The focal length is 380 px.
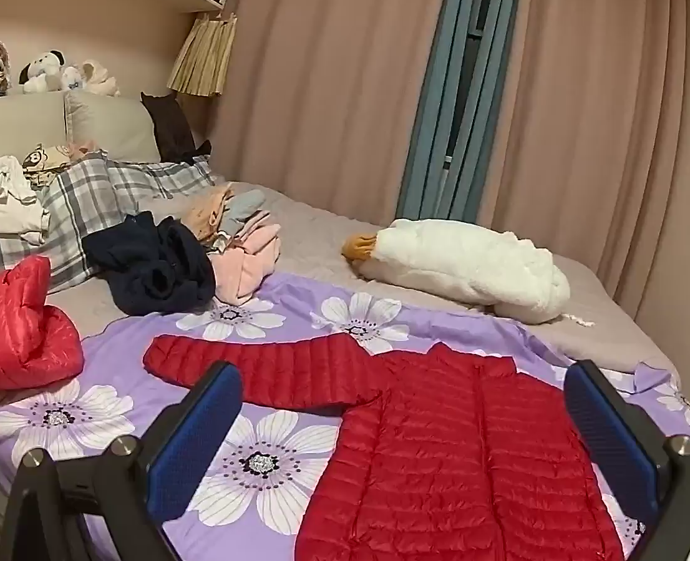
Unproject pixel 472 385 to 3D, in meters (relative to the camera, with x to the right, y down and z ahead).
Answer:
(0.234, 0.200, 0.684)

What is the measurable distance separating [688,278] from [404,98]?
148.8cm

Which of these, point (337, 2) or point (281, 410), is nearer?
point (281, 410)

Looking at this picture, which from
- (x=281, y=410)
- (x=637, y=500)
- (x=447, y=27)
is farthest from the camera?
(x=447, y=27)

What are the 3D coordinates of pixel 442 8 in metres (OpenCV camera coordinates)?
(0.395, -1.231, 1.399)

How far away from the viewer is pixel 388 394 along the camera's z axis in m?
0.631

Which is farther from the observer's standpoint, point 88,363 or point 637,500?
point 88,363

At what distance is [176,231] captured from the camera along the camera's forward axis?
0.922 meters

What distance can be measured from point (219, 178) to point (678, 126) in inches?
88.37

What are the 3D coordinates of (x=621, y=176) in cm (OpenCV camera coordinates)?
(123.8, -46.6, 138.7)

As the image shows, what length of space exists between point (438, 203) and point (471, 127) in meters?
0.370

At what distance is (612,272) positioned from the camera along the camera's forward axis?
1.514 meters

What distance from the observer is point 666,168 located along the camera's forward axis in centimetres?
129.9

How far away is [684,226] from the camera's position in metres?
1.219

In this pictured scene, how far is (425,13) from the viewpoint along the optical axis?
1.414 m

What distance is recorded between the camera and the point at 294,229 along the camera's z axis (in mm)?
1435

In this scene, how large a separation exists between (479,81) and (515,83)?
158mm

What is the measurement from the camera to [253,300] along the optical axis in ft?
3.262

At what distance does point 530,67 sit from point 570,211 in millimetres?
690

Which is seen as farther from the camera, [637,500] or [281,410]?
[281,410]

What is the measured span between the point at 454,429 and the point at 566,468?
192mm

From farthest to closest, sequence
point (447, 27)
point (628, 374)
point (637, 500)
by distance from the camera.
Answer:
point (447, 27), point (628, 374), point (637, 500)

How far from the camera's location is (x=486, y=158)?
153.4 centimetres
